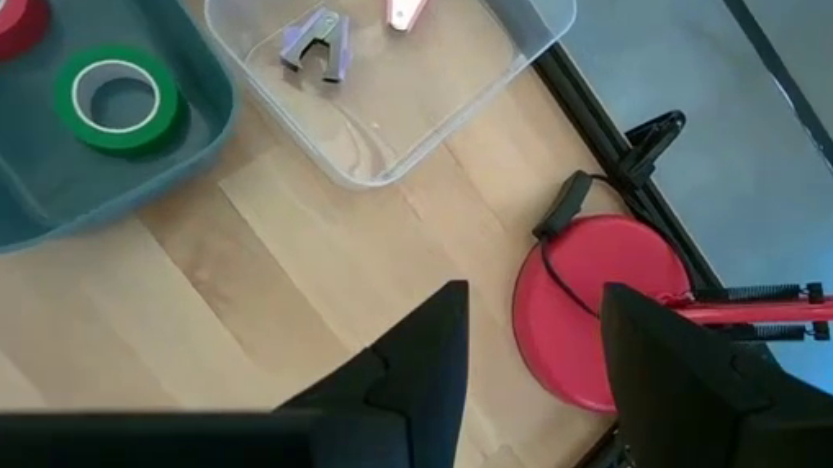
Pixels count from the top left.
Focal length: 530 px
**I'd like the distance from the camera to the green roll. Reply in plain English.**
About 30.1 centimeters from the camera.

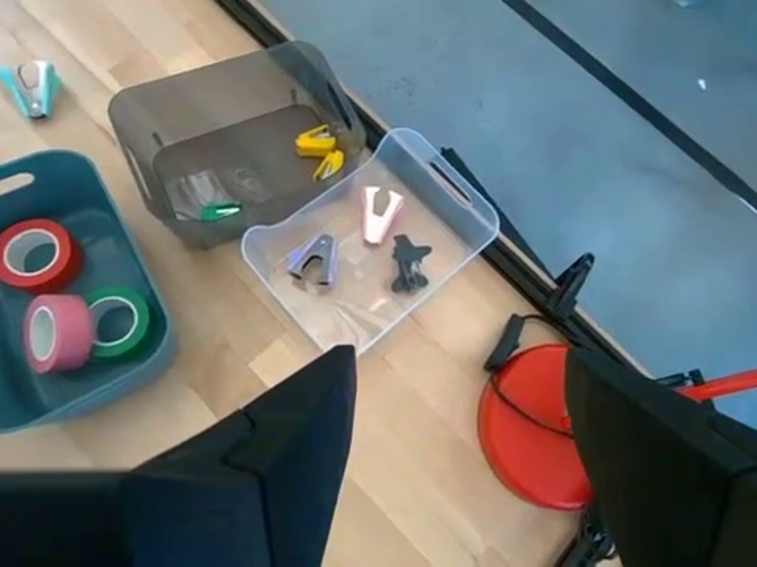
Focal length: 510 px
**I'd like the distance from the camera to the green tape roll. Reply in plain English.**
About 43.3 centimeters from the camera.

